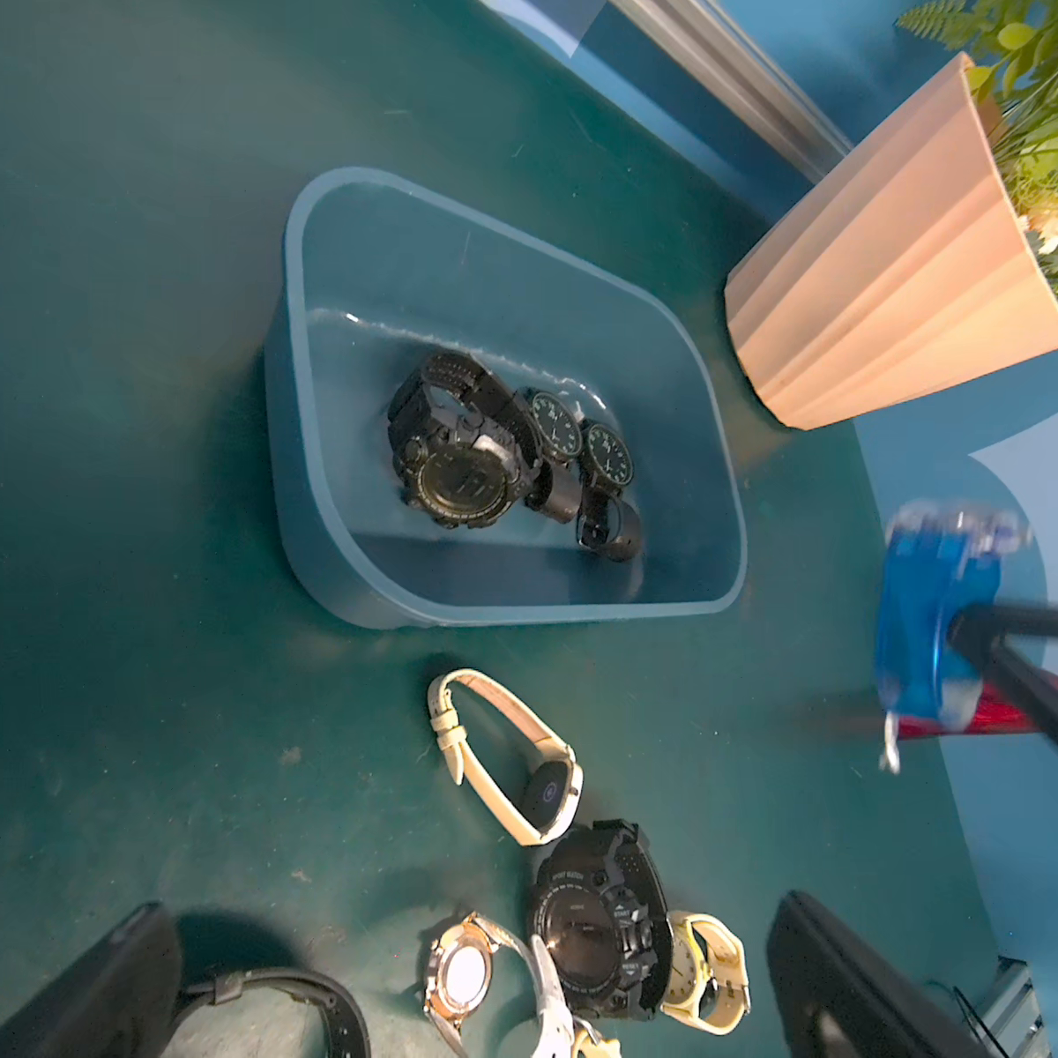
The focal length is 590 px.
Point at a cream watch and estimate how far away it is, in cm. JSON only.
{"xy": [545, 809], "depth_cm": 25.0}
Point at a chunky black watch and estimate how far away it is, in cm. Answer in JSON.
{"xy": [598, 901], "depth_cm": 23.4}
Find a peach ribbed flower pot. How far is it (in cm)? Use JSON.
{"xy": [891, 295], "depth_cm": 40.3}
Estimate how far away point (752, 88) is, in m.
0.450
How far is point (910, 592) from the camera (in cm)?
20.9
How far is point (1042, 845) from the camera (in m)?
0.514
